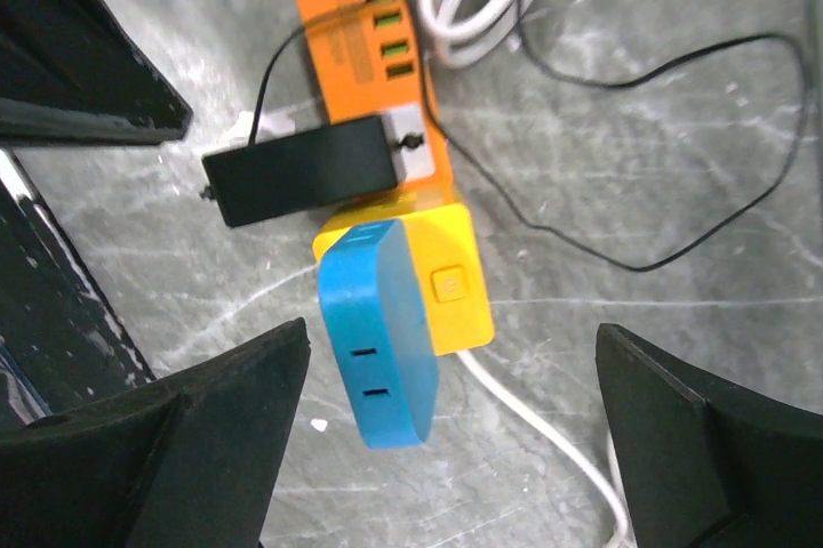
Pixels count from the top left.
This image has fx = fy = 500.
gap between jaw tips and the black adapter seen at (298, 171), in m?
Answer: 0.092 metres
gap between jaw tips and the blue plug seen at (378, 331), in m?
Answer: 0.025 metres
